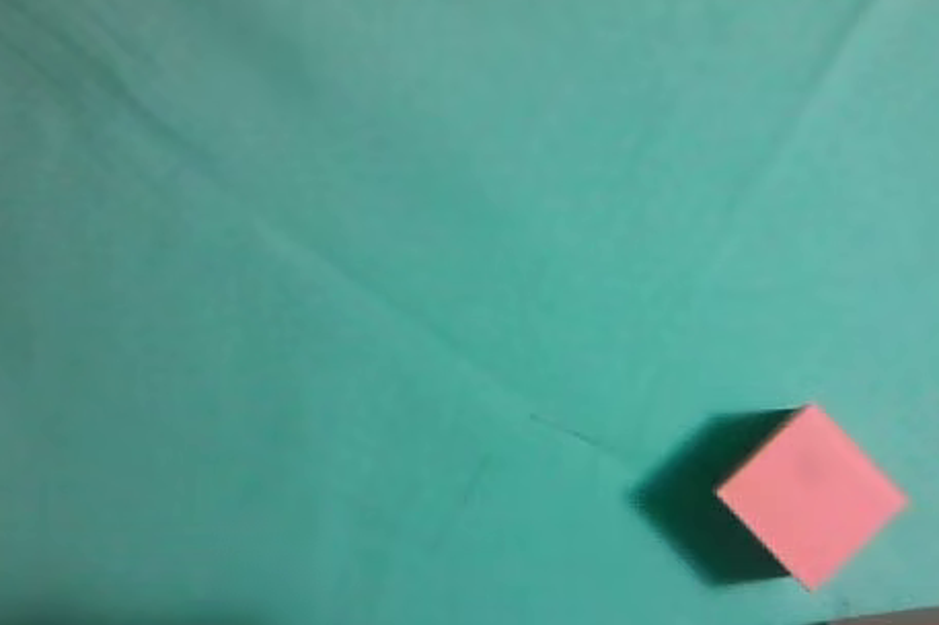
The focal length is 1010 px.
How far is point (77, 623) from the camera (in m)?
0.26
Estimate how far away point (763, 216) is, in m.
0.25
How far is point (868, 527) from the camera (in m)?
0.23
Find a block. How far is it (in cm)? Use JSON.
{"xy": [808, 494], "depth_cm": 22.8}
